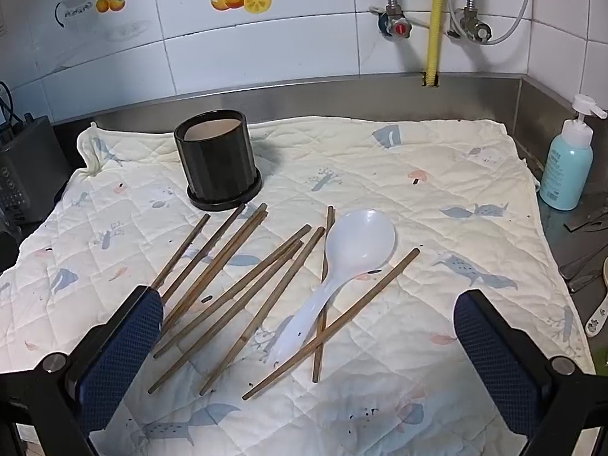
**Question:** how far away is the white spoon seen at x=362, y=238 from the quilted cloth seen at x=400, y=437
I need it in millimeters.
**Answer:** ~231 millimeters.

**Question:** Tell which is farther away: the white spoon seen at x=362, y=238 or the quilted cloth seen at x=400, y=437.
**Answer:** The white spoon.

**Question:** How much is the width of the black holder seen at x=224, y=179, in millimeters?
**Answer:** ~98 millimeters.

